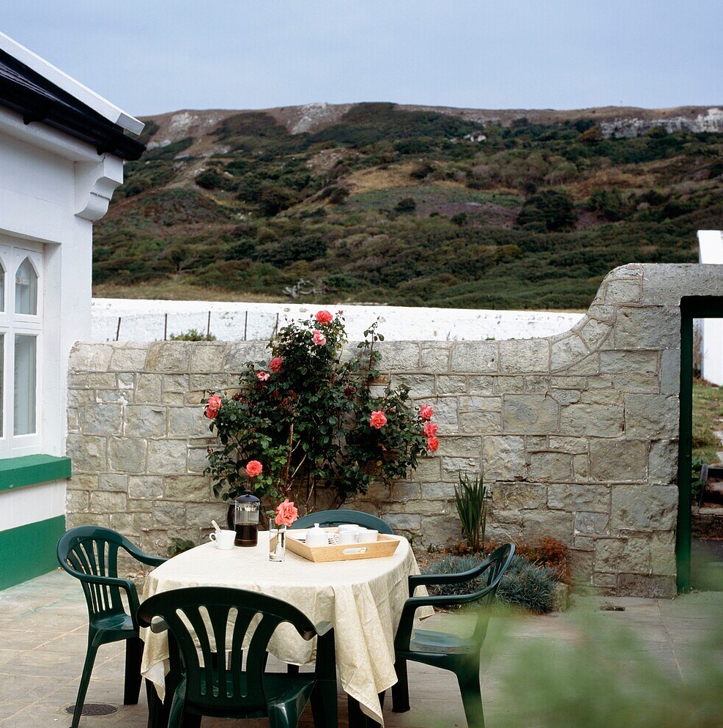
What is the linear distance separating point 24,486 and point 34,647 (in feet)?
5.51

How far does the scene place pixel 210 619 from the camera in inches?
122

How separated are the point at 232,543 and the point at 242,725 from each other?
0.84 metres

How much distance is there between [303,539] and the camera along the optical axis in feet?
13.7

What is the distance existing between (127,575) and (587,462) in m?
3.65

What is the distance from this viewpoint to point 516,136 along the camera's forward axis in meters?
45.6

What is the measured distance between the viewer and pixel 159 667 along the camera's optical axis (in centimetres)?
342

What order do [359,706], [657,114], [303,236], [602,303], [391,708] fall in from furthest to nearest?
[657,114]
[303,236]
[602,303]
[391,708]
[359,706]

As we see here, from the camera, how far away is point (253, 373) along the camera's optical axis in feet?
22.3

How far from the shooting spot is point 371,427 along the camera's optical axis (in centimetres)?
643

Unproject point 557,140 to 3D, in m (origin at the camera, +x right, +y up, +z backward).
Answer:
(9.73, 11.05, -43.67)

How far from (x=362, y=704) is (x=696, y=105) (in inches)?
1934

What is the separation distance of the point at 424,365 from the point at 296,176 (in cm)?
3855

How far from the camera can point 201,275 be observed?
109 feet

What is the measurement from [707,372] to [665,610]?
605 inches

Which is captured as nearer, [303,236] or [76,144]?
[76,144]

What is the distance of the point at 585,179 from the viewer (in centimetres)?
4008

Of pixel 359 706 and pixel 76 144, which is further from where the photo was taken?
pixel 76 144

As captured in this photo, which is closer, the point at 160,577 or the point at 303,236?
the point at 160,577

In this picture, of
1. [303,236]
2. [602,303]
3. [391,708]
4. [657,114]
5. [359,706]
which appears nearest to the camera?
[359,706]

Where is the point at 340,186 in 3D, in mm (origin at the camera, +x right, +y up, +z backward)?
(-992, 8593, -42672)

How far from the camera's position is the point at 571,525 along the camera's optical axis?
21.3 feet

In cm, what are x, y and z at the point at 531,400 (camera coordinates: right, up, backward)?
(127, -27, -654)
